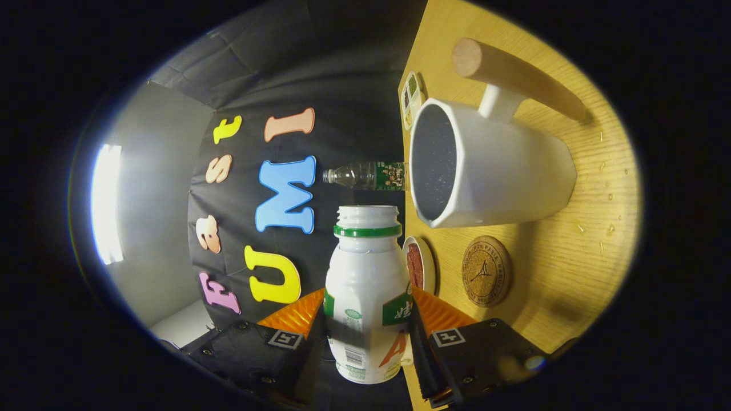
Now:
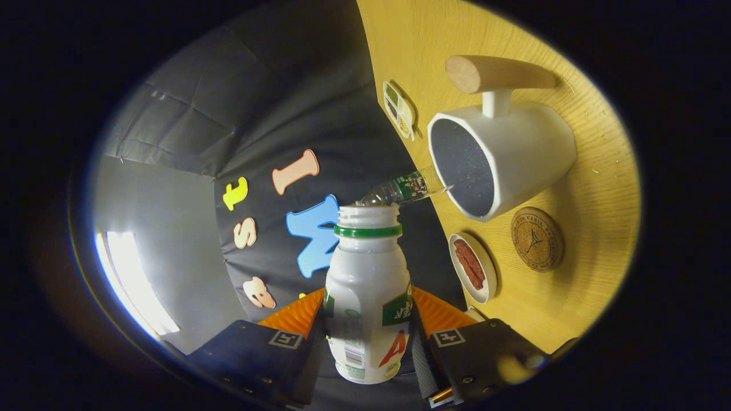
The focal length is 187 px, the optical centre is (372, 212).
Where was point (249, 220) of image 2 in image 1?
[227, 157]
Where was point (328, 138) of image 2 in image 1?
[332, 104]
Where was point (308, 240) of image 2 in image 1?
[274, 193]
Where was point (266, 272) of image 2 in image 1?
[223, 214]
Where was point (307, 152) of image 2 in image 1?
[309, 110]
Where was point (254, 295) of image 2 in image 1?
[203, 235]
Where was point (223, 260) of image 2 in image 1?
[188, 190]
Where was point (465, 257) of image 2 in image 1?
[413, 262]
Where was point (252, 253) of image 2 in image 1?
[217, 190]
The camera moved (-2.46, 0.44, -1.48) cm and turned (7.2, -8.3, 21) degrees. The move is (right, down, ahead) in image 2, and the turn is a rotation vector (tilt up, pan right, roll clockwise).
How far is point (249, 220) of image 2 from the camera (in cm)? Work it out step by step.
Same point in image 1: (227, 157)
Lens distortion: too large to triangulate
Estimated depth ≈ 85.4 cm
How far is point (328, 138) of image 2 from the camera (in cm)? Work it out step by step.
Same point in image 1: (332, 104)
Lens distortion: too large to triangulate
Estimated depth ≈ 78.9 cm
